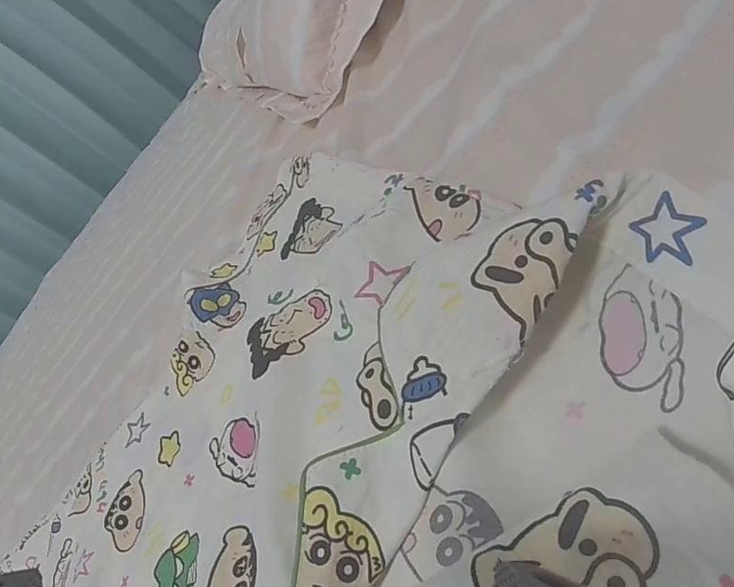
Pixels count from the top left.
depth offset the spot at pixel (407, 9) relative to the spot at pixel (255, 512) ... 23.6 centimetres
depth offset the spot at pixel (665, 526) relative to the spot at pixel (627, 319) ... -5.8 centimetres
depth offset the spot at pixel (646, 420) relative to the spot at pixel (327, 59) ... -31.3 centimetres
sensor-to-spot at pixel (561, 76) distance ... 26.6 centimetres
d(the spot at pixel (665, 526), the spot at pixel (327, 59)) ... 47.0 centimetres
